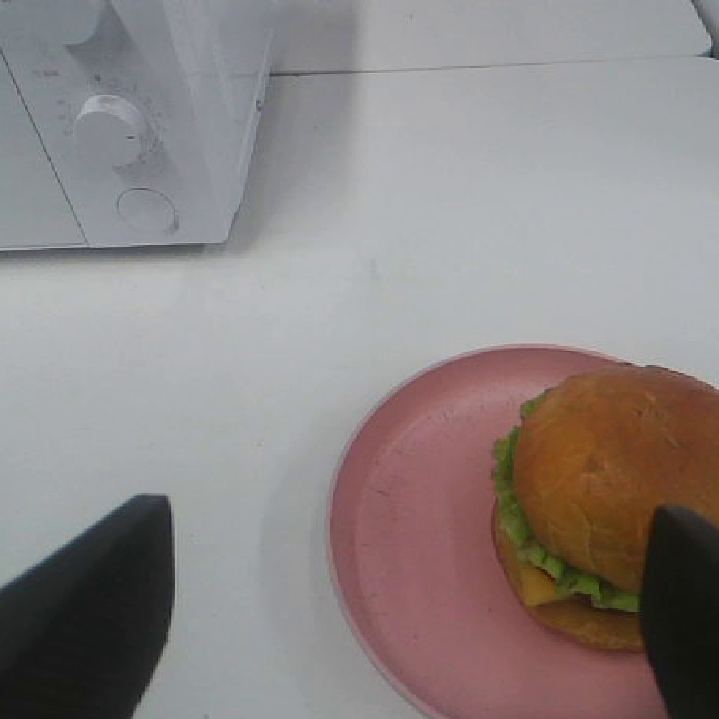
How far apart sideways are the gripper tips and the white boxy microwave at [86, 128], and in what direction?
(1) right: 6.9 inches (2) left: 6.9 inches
2
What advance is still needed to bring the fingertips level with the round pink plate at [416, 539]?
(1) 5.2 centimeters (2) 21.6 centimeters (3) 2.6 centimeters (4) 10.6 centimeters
2
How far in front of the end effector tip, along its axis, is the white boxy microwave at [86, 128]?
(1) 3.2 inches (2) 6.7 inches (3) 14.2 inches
3
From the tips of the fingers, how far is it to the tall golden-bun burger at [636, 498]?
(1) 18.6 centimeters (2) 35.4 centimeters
1
